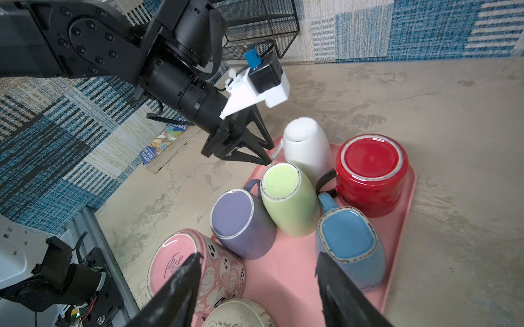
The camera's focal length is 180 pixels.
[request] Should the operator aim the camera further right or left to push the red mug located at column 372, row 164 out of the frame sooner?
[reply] left
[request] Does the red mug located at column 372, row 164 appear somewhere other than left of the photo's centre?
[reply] yes
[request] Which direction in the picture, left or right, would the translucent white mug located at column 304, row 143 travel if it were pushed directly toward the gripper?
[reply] left
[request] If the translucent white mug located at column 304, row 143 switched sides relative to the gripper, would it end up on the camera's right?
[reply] no
